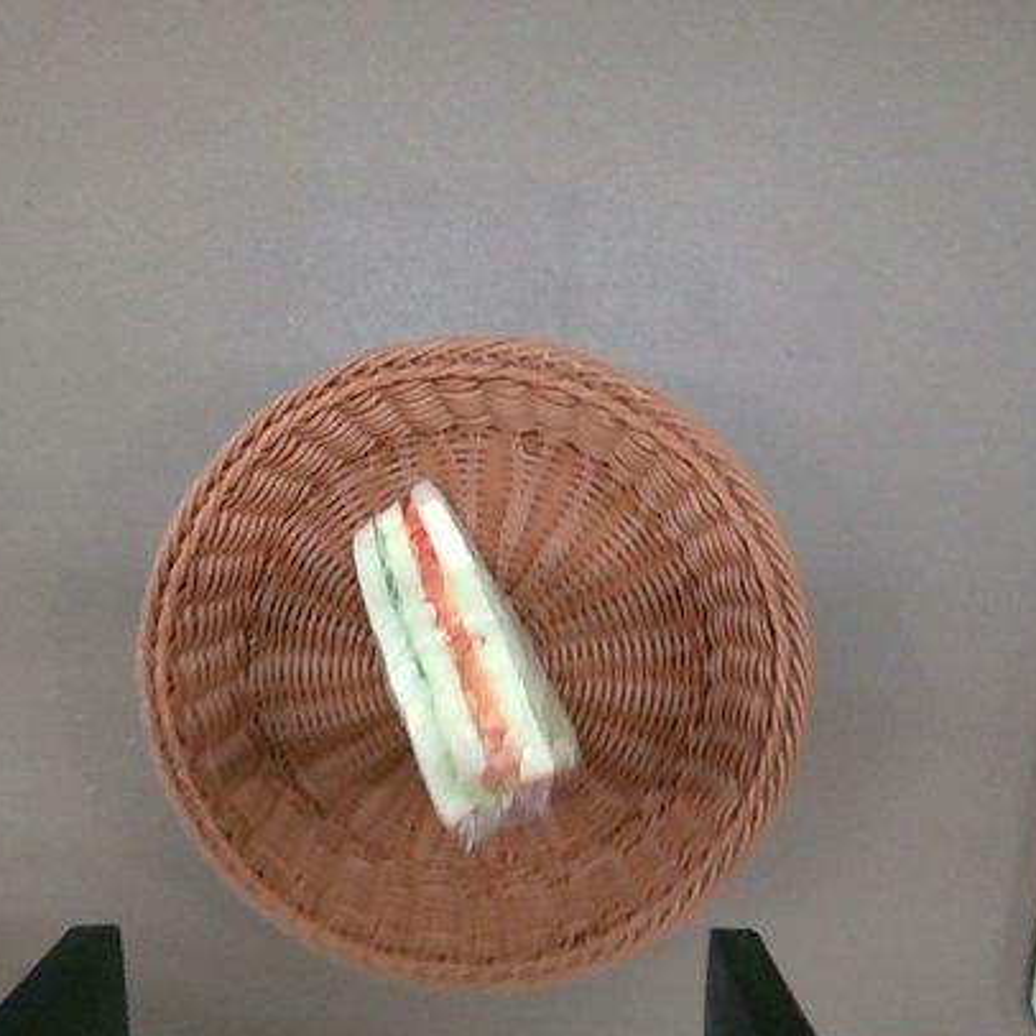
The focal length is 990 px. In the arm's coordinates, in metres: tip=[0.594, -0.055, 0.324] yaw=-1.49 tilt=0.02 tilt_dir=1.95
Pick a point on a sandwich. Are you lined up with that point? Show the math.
Sandwich: at (452, 672)
Going straight down, the gripper lands at: (474, 661)
Offset right in the image ≈ -0.008 m
Offset up in the image ≈ -0.004 m
Image right, in the arm's axes = (cos(yaw), sin(yaw)) = (cos(-1.49), sin(-1.49)) = (0.081, -0.997)
Image up, in the arm's axes = (-sin(yaw), cos(yaw)) = (0.997, 0.081)
Move = offset right × image right + offset up × image up = -0.008 × (0.081, -0.997) + (-0.004) × (0.997, 0.081) = (-0.005, 0.008) m
Target = tip + move = (0.594, -0.055) + (-0.005, 0.008) = (0.589, -0.047) m
Distance to move = √((-0.005)² + 0.008²) = 0.009 m
Lined up (within 0.02 m)? 0.009 < 0.02, so yes
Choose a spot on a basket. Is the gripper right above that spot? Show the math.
Basket: at (246, 766)
Going straight down, the gripper lands at: (474, 661)
Offset right in the image ≈ -0.113 m
Offset up in the image ≈ -0.067 m
Image right, in the arm's axes = (cos(yaw), sin(yaw)) = (cos(-1.49), sin(-1.49)) = (0.081, -0.997)
Image up, in the arm's axes = (-sin(yaw), cos(yaw)) = (0.997, 0.081)
Move = offset right × image right + offset up × image up = -0.113 × (0.081, -0.997) + (-0.067) × (0.997, 0.081) = (-0.076, 0.107) m
Target = tip + move = (0.594, -0.055) + (-0.076, 0.107) = (0.518, 0.052) m
Distance to move = √((-0.076)² + 0.107²) = 0.131 m
Lined up (within 0.02 m)? 0.131 ≥ 0.02, so no
